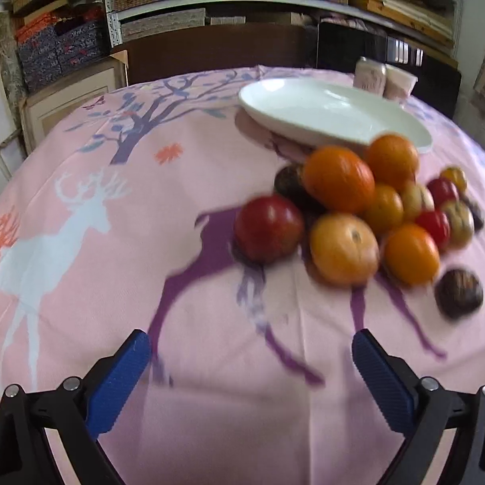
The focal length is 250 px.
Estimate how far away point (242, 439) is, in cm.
9.4
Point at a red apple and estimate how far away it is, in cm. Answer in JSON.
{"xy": [269, 234], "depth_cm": 13.2}
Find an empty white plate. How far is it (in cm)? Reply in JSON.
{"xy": [317, 107], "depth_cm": 29.9}
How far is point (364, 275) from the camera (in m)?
0.13
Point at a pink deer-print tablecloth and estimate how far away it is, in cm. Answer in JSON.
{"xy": [93, 168], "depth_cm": 22.1}
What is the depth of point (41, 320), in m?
0.12
